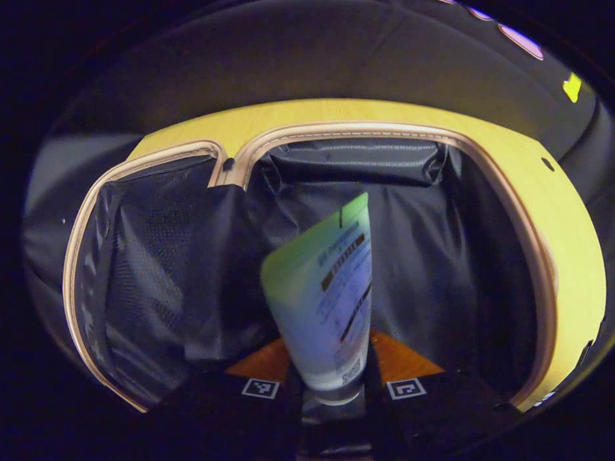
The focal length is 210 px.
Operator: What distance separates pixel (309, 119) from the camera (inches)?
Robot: 10.6
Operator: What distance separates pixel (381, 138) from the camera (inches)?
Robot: 6.0
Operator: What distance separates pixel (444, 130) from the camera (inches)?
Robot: 5.6
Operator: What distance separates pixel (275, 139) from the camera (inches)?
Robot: 5.9
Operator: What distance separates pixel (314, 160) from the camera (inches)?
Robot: 6.3
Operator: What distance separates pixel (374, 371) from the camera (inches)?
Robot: 2.9
